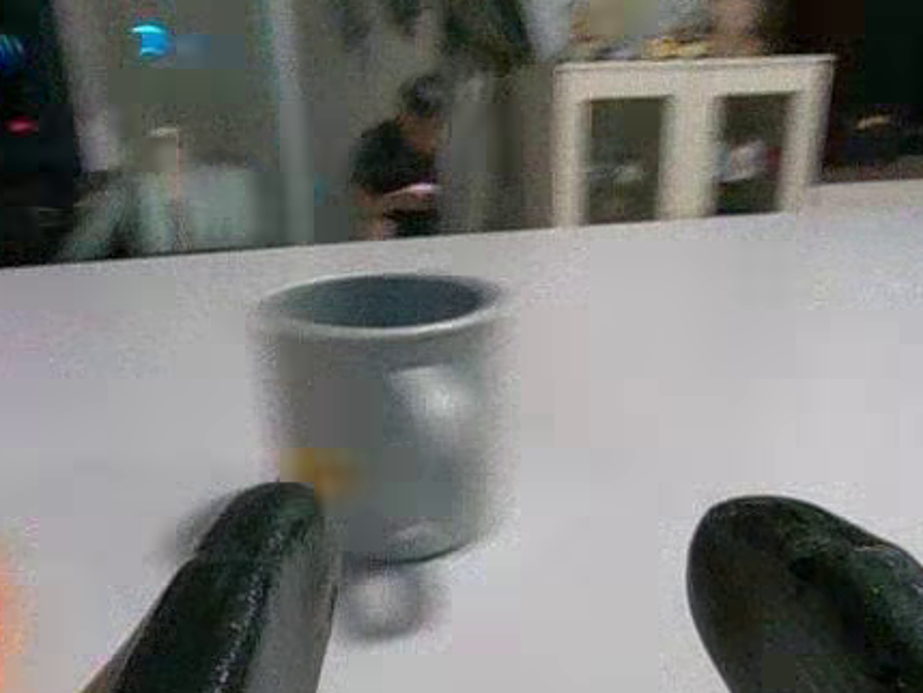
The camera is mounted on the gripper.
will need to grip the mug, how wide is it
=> 0.074m.
